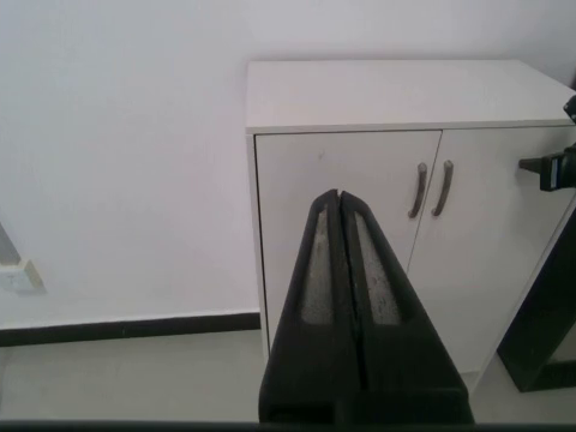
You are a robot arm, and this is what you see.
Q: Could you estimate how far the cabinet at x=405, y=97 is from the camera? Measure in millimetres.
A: I'd say 532 millimetres.
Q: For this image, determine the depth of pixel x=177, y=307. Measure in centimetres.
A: Roughly 104.2 centimetres.
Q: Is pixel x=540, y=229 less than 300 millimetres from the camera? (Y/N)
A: N
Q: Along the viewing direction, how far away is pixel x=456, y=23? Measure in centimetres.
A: I'd say 66.3 centimetres.
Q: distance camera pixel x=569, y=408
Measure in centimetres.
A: 95.4 centimetres.
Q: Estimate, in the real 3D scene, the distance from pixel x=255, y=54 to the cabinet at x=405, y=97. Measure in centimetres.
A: I'd say 28.0 centimetres.
